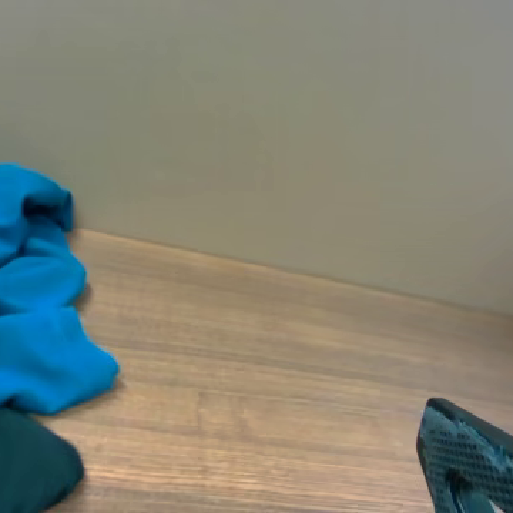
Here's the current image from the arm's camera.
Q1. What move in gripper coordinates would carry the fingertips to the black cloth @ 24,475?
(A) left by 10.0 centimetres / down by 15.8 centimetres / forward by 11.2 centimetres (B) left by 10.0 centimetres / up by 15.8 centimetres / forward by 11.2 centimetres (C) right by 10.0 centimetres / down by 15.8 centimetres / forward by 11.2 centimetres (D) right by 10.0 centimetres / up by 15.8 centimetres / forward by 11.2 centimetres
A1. A

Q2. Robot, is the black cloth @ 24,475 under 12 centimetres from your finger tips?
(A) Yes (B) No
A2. B

